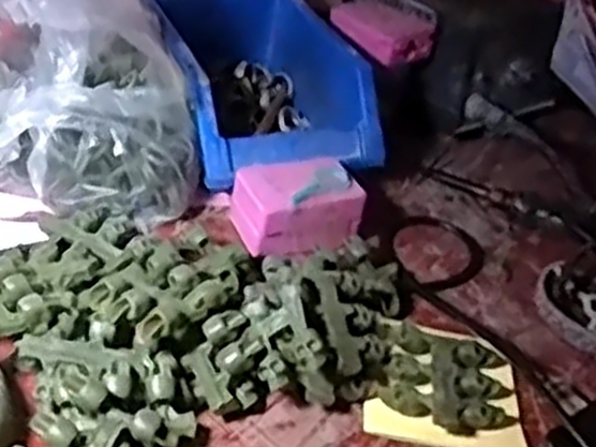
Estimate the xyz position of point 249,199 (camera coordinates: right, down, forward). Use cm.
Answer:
(-2.8, -1.4, 49.8)

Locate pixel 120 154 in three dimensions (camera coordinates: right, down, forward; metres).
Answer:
(-0.101, -0.039, 0.481)

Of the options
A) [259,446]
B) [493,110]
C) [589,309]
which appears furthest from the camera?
[493,110]

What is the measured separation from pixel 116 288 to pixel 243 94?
233 millimetres

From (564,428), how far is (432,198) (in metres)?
0.217

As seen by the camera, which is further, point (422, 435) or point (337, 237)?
point (337, 237)

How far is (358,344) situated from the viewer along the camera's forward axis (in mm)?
426

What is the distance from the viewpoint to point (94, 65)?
0.517 m

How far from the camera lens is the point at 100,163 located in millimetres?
491

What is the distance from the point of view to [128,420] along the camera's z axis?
36.4 cm

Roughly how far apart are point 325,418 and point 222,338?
0.062m

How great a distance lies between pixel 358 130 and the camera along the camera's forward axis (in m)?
0.561

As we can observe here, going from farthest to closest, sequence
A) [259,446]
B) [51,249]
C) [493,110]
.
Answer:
[493,110] → [51,249] → [259,446]

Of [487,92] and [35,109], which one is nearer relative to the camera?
[35,109]

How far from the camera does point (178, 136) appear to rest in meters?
0.498

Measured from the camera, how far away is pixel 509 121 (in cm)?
61.5

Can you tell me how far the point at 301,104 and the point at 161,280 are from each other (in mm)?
250

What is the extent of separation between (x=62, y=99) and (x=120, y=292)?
0.128m

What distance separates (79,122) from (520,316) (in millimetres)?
272

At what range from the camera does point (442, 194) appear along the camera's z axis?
1.958ft

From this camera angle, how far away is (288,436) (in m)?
0.406

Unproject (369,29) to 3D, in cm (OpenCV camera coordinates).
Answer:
(5.0, -13.6, 60.4)
